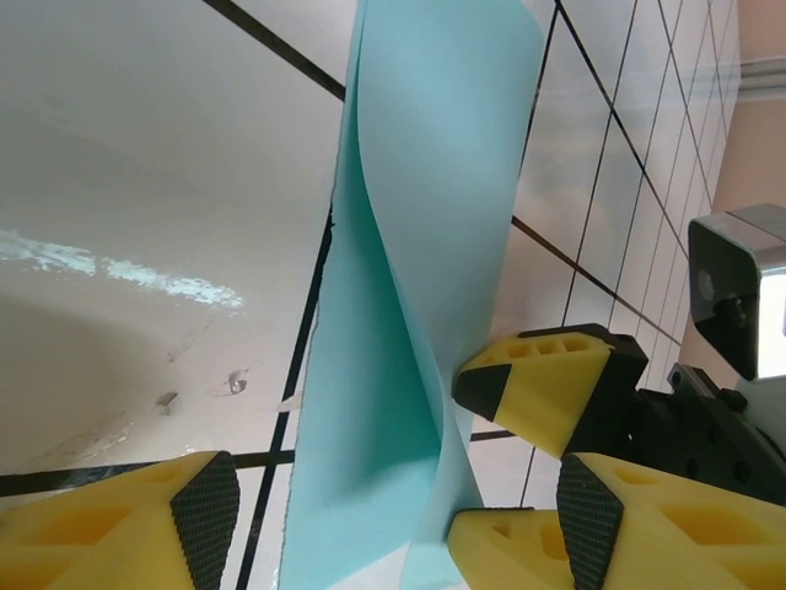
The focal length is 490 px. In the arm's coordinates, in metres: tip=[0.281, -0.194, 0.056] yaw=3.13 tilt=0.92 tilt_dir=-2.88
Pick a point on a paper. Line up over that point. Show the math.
Paper: pixel (443, 76)
Where the gripper would land: (248, 405)
Error right in the image ≈ 0.082 m
Error up in the image ≈ 0.088 m
Image right, in the arm's axes = (cos(yaw), sin(yaw)) = (cos(3.13), sin(3.13)) = (-1.000, 0.012)
Image up, in the arm's axes = (-sin(yaw), cos(yaw)) = (-0.012, -1.000)
Move = error right × image right + error up × image up = 0.082 × (-1.000, 0.012) + 0.088 × (-0.012, -1.000) = (-0.083, -0.087) m
Goal = tip + move = (0.281, -0.194) + (-0.083, -0.087) = (0.198, -0.281) m
Length of the move = √((-0.083)² + (-0.087)²) = 0.120 m
Lined up to begin with (within 0.02 m)? 0.120 ≥ 0.02, so no
